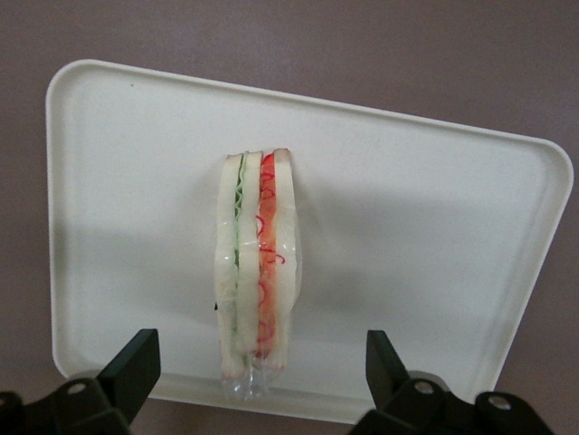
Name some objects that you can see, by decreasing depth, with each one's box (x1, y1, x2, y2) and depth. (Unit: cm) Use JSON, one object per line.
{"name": "white tray", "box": [46, 61, 573, 422], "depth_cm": 27.7}
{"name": "wrapped sandwich", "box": [214, 149, 300, 400], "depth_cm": 19.5}

